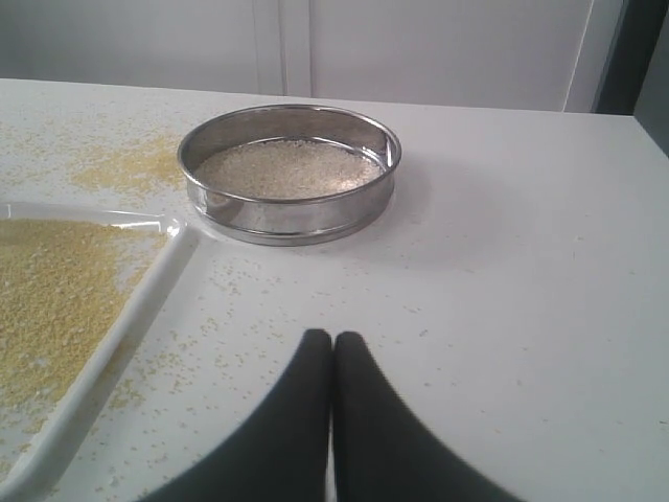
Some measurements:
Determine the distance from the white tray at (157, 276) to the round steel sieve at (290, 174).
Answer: About 183mm.
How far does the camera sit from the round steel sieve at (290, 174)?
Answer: Roughly 527mm from the viewpoint.
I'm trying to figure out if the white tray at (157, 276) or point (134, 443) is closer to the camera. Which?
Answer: Point (134, 443) is closest.
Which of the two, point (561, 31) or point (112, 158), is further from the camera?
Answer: Point (561, 31) is more distant.
